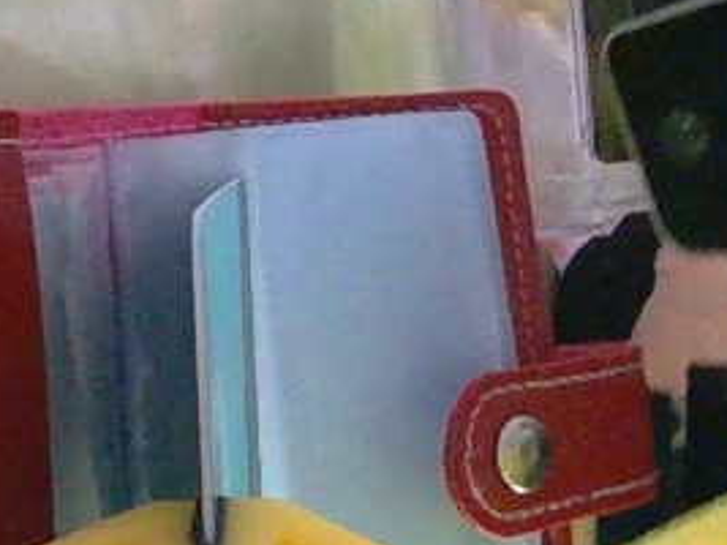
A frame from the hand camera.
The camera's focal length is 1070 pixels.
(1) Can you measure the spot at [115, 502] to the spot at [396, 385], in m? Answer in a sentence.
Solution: The actual distance between the spot at [115, 502] and the spot at [396, 385] is close to 0.047 m.
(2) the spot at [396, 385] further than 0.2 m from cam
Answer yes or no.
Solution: no
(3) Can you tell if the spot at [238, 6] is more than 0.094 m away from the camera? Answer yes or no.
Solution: yes
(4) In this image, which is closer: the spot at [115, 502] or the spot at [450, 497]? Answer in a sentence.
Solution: Between the spot at [450, 497] and the spot at [115, 502], the nearer to the camera turns out to be the spot at [115, 502].
